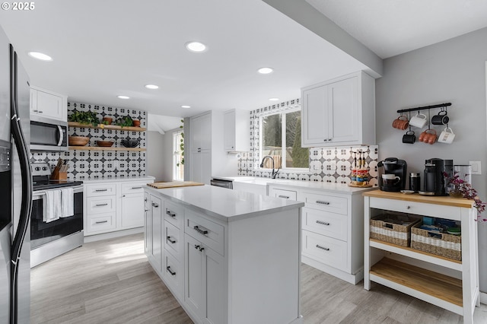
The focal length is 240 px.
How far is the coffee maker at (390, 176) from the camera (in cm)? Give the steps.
Edge pixels: (392, 157), (392, 191)
True size ≈ 34.3 cm
Size in pixels = 191 - 157 = 34 px
Distance from the camera = focal length · true size / size in pixels = 240 · 34.3 / 34 = 242.1 cm
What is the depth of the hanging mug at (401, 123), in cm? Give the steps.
Edge pixels: (392, 122), (408, 122)
True size ≈ 17.3 cm
Size in pixels = 408 - 392 = 16 px
Distance from the camera = focal length · true size / size in pixels = 240 · 17.3 / 16 = 259.5 cm
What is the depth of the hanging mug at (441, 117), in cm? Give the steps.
Edge pixels: (431, 118), (449, 118)
True size ≈ 16.9 cm
Size in pixels = 449 - 431 = 18 px
Distance from the camera = focal length · true size / size in pixels = 240 · 16.9 / 18 = 225.3 cm
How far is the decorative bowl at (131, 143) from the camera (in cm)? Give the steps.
Edge pixels: (120, 142), (139, 143)
True size ≈ 34.3 cm
Size in pixels = √((139 - 120)² + (143 - 142)²) = 19 px
Distance from the camera = focal length · true size / size in pixels = 240 · 34.3 / 19 = 433.3 cm
